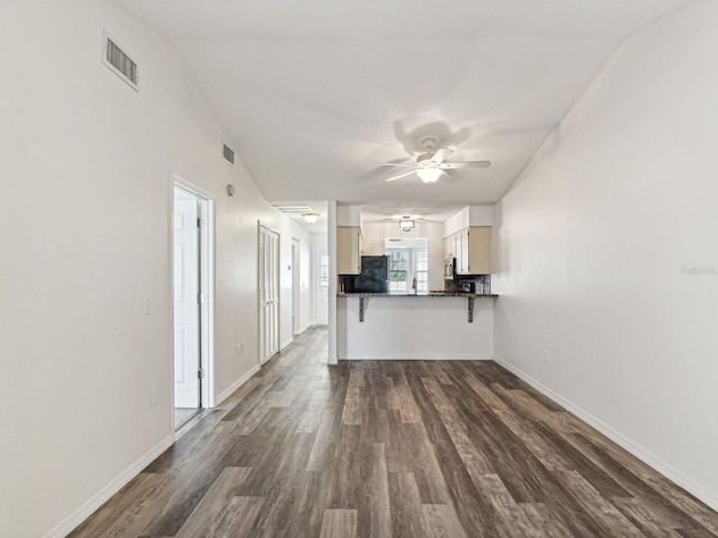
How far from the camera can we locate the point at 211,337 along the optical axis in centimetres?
381

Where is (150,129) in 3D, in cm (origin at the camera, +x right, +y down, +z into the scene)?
(-149, -99, 278)

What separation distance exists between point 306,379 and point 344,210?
257 cm

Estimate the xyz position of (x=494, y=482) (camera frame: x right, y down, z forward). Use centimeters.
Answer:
(85, 134, 241)

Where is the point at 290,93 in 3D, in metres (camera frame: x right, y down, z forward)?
(-0.63, -1.61, 3.56)

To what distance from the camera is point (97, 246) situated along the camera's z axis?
2237 millimetres

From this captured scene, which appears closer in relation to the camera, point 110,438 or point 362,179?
point 110,438

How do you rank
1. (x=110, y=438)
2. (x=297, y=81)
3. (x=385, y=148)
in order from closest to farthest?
(x=110, y=438) → (x=297, y=81) → (x=385, y=148)

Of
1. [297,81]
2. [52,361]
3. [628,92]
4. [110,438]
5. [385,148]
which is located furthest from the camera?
[385,148]

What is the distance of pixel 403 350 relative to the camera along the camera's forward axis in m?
6.05

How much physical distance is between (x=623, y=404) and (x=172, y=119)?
414cm

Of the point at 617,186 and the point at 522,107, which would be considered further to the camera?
the point at 522,107

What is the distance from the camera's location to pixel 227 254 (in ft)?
13.8

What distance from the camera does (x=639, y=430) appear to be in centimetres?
277

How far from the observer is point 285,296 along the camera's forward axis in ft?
23.1

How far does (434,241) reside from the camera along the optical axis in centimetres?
879

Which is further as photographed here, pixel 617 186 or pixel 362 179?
pixel 362 179

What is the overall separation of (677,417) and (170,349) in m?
3.57

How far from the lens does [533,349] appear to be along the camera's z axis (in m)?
4.55

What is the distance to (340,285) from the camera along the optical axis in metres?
6.31

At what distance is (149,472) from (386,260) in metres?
4.87

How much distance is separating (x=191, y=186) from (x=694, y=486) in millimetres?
4139

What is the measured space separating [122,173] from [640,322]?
368 cm
